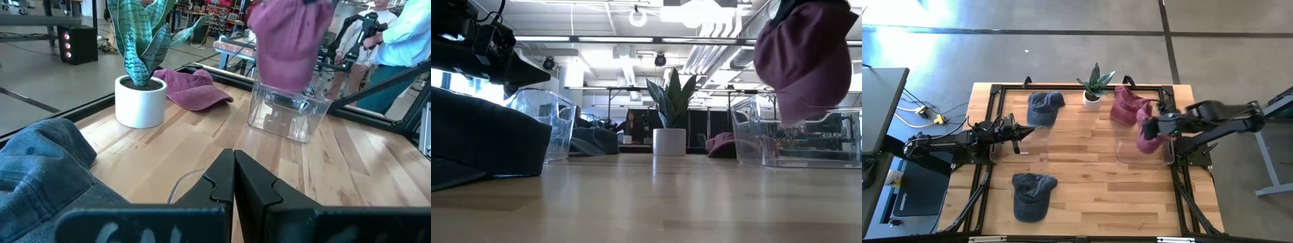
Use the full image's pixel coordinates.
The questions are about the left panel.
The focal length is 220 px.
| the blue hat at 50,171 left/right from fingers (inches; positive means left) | 6.7 |
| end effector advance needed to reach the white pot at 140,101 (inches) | 11.3 |
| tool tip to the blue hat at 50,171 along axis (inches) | 3.2 |
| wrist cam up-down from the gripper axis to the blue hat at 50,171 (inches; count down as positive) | 2.3 |
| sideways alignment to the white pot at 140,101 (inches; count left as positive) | 5.9 |
